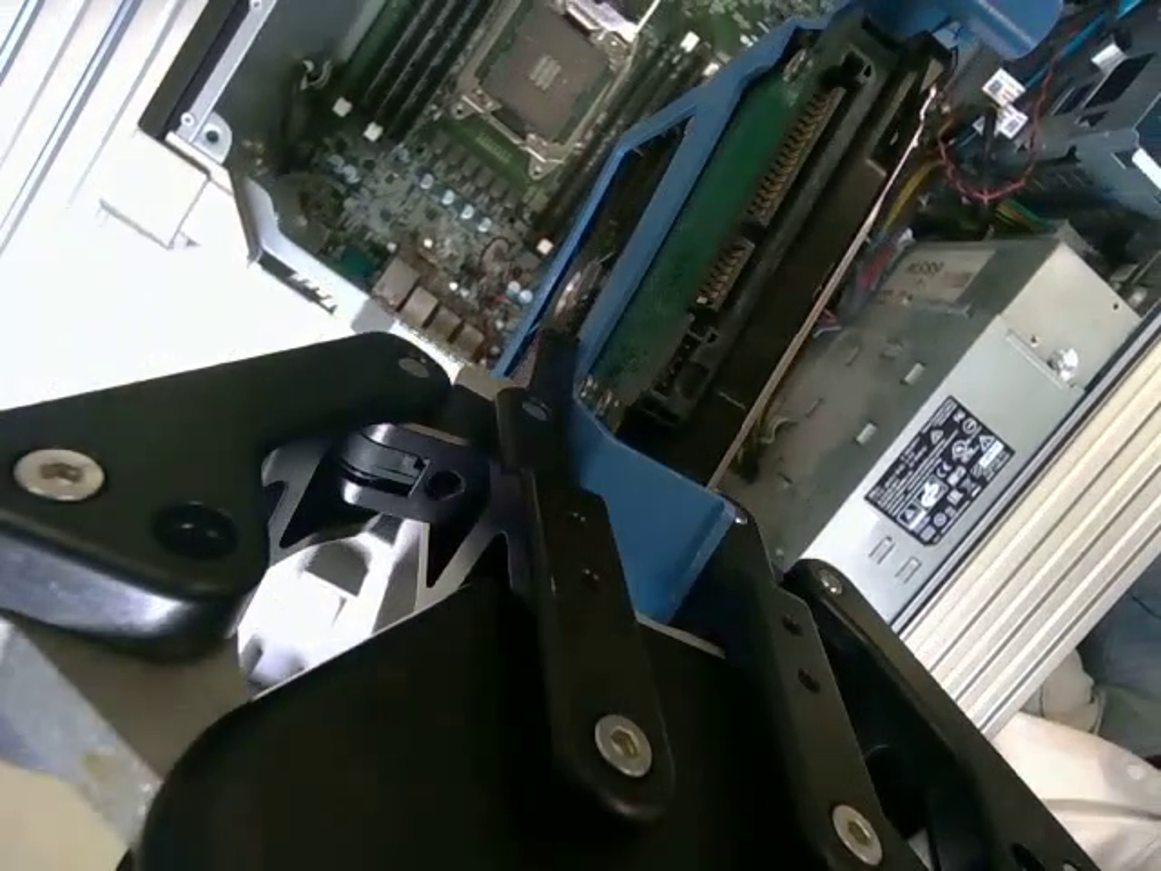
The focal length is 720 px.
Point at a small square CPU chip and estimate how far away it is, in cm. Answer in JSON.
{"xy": [550, 68], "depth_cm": 42.4}
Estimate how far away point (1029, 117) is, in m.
0.406
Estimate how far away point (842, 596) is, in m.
0.116
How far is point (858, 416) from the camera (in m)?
0.387
